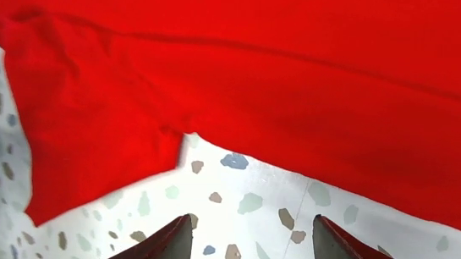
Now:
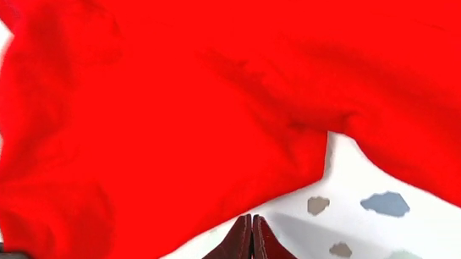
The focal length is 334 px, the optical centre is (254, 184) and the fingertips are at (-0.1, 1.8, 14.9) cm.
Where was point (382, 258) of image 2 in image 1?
[239, 200]
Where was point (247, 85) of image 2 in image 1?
[140, 100]
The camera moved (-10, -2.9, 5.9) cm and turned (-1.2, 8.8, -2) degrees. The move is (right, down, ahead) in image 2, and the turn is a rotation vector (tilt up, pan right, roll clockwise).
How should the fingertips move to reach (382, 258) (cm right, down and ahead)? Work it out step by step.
Same point in image 1: (239, 200)
Lens distortion: small
Corrected for the turn = (239, 200) rotated by (1.2, -8.8, 2) degrees = (186, 192)
Parallax in x = 186 - 382 = -196 px
Pixels from centre = 186 - 254 = -68 px
Depth = (focal length × move right - pixels from centre × move ahead) / parallax = (334 × (-10) - (-68) × 5.9) / (-196) = (-3340 - (-401.2)) / (-196) = -2938.8 / (-196) = 15.0 cm
Right of the camera = (x - centre x) × depth / focal length = (382 - 254) × 15.0 / 334 = 5.7 cm
Down from the camera = (y - centre y) × depth / focal length = (258 - 184) × 15.0 / 334 = 3.3 cm
From the fingertips = (right, down, depth) - fingertips = (5.7, 3.3, 15.0) - (-0.1, 1.8, 14.9) = (5.8, 1.5, 0.1) cm
Would closing now pinch that exact spot? no
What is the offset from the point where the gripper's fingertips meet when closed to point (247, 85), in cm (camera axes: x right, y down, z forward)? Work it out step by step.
Same point in image 1: (140, 100)
Lens distortion: small
Corrected for the turn = (140, 100) rotated by (1.2, -8.8, 2) degrees = (82, 81)
Parallax in x = 82 - 247 = -165 px
Pixels from centre = 82 - 254 = -172 px
Depth = (focal length × move right - pixels from centre × move ahead) / parallax = (334 × (-10) - (-172) × 5.9) / (-165) = (-3340 - (-1014.8)) / (-165) = -2325.2 / (-165) = 14.1 cm
Right of the camera = (x - centre x) × depth / focal length = (247 - 254) × 14.1 / 334 = -0.3 cm
Down from the camera = (y - centre y) × depth / focal length = (85 - 184) × 14.1 / 334 = -4.2 cm
From the fingertips = (right, down, depth) - fingertips = (-0.3, -4.2, 14.1) - (-0.1, 1.8, 14.9) = (-0.2, -6.0, -0.8) cm
Would closing now pinch that exact spot? no
